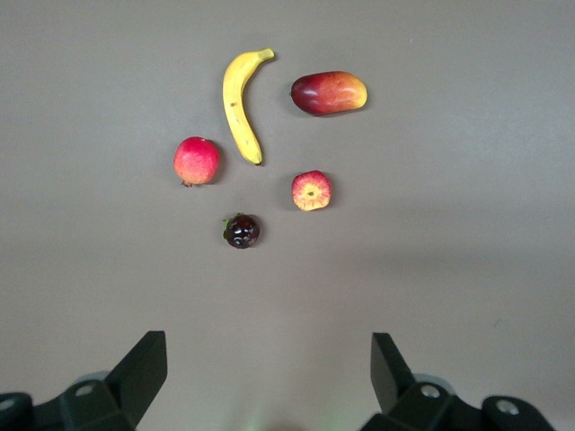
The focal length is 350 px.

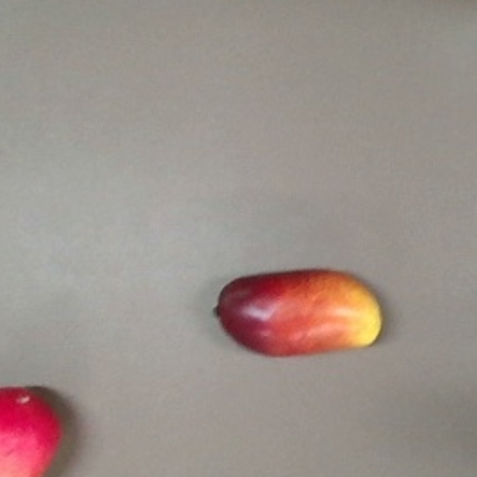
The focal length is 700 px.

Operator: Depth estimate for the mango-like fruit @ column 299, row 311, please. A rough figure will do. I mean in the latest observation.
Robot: ~505 millimeters.
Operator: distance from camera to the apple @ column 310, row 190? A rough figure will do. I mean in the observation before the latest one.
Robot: ~564 millimeters.
